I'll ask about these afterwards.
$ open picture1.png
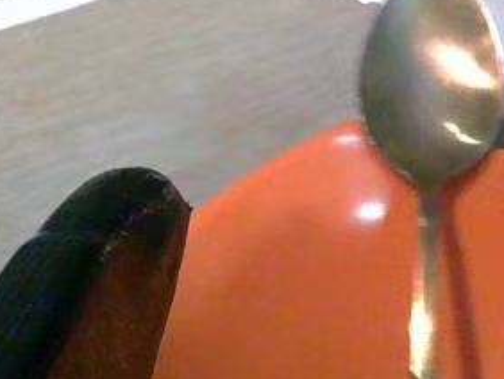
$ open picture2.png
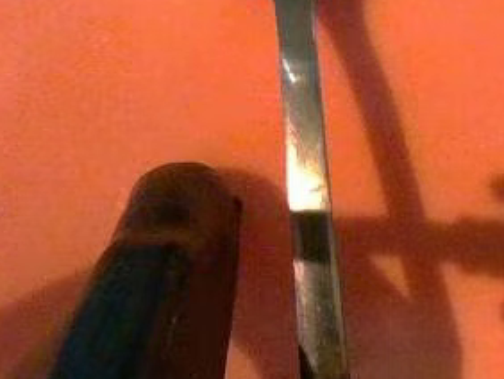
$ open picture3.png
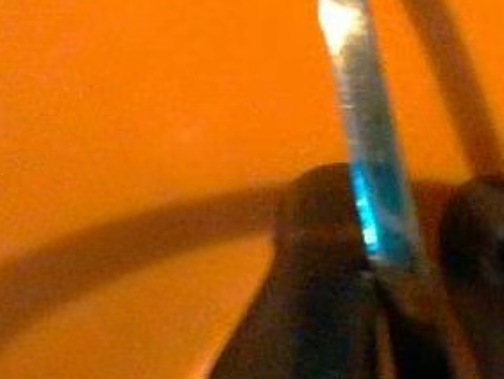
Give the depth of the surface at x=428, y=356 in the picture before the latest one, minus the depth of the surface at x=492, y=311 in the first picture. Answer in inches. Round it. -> -4in
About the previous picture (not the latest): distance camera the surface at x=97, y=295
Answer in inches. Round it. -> approx. 3in
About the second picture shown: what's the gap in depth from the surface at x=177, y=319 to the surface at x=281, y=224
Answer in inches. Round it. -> approx. 1in
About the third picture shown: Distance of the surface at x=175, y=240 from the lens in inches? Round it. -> approx. 4in
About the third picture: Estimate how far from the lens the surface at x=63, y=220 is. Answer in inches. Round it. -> approx. 4in
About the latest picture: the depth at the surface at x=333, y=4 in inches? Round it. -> approx. 4in
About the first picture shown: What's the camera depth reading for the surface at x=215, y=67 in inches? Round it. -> approx. 14in
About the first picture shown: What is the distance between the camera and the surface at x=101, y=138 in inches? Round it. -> approx. 13in
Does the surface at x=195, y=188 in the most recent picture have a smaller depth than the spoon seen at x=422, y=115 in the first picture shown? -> yes
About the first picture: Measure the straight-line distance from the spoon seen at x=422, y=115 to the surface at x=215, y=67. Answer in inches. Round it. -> approx. 7in
